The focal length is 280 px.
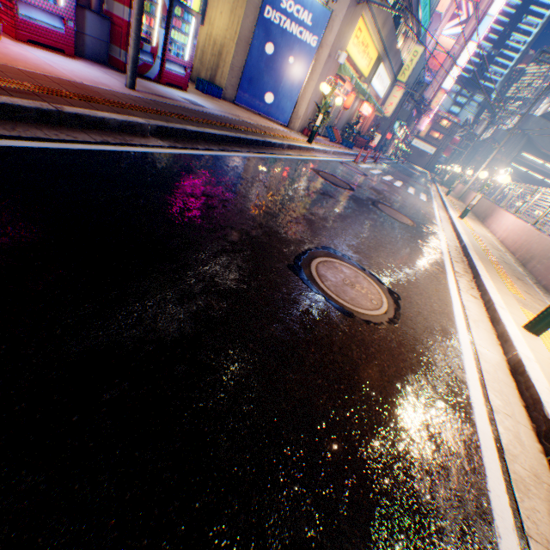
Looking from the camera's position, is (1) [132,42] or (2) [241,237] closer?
(2) [241,237]

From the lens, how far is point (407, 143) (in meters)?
62.4

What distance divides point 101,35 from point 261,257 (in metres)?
8.05

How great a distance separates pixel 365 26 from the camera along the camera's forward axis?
1352 cm

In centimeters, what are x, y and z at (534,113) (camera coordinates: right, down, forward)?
(2753, -1712, 2922)

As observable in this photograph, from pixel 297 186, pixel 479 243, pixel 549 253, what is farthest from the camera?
pixel 479 243

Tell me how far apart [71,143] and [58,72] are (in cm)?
283

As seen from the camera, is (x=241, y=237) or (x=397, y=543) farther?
(x=241, y=237)

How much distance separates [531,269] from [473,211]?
11308mm

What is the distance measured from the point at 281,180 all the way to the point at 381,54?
1730cm

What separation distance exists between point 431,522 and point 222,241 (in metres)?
2.67

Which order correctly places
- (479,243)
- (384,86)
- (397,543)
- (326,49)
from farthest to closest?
(384,86) → (326,49) → (479,243) → (397,543)

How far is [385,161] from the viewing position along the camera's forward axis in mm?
30766

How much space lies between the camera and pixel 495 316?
4125 mm

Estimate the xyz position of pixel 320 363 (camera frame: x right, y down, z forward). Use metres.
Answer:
(0.35, 0.69, 2.12)

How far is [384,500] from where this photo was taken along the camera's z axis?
1.50 metres

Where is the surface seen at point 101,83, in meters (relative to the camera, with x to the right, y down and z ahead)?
(-3.48, -3.85, 5.53)

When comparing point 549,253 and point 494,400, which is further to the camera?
point 549,253

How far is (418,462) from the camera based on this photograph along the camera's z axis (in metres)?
1.77

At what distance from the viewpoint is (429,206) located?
43.3 feet

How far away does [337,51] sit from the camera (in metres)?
12.4

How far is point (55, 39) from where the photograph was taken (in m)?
5.83

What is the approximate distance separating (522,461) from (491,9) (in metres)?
67.3
